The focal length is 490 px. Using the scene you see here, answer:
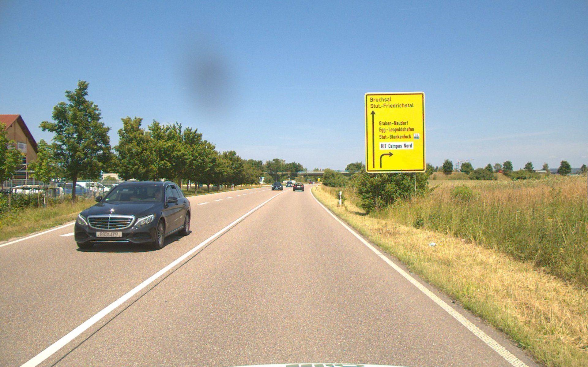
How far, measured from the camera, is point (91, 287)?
7017 mm

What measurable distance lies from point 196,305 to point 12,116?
78.6 metres

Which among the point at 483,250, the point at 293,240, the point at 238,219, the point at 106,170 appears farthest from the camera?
the point at 106,170

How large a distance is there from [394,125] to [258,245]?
1287cm

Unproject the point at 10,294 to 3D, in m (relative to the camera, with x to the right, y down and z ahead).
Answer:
(-3.81, 1.44, 6.53)

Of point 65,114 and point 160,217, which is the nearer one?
point 160,217

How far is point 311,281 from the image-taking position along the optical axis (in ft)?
25.0

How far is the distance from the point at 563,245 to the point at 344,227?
28.4 feet

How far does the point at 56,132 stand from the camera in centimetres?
3393

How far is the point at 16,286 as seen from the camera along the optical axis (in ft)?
23.0

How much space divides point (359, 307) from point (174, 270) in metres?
3.67

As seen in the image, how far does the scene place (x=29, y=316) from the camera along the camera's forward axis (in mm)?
5484

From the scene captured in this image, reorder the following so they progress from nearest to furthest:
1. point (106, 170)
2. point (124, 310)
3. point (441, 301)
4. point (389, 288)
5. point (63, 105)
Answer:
point (124, 310) < point (441, 301) < point (389, 288) < point (63, 105) < point (106, 170)

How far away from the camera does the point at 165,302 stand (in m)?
6.12

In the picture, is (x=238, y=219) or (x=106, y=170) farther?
(x=106, y=170)

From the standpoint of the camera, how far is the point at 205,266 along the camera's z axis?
8751 mm

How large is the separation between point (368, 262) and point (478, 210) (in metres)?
5.49

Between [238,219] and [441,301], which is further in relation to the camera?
[238,219]

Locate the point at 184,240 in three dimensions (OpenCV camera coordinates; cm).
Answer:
(-290, 145, 1249)

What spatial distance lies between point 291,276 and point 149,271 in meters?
2.38

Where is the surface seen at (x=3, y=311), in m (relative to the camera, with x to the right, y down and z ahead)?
(-3.41, 1.44, 5.73)

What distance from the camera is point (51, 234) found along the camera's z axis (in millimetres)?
13679

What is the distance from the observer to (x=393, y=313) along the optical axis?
5.84 m
